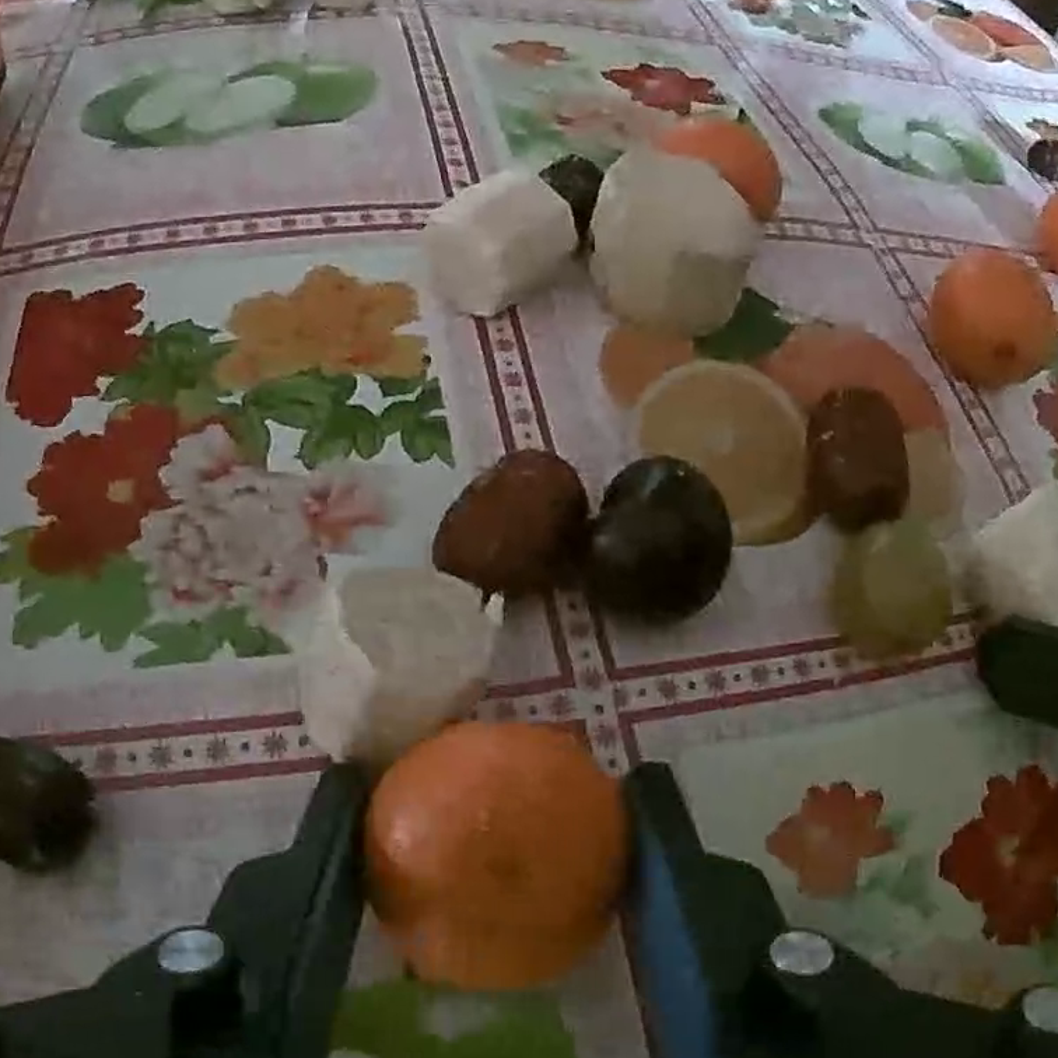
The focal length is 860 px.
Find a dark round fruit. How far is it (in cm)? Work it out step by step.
Pixel: (664, 519)
Edges: (649, 619), (673, 460)
Span in the image = √((673 - 649)² + (619 - 460)²) = 161 px
Physical span ≈ 2.7 cm
Distance = focal length · physical span / span in the image = 860 · 2.7 / 161 = 14.4 cm
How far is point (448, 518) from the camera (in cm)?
14.0
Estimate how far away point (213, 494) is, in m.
0.151
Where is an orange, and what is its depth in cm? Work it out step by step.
Pixel: (493, 829)
Edges: (365, 856), (627, 856)
Span in the image = 627 - 365 = 262 px
Physical span ≈ 3.2 cm
Distance = focal length · physical span / span in the image = 860 · 3.2 / 262 = 10.5 cm
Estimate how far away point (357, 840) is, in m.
0.104
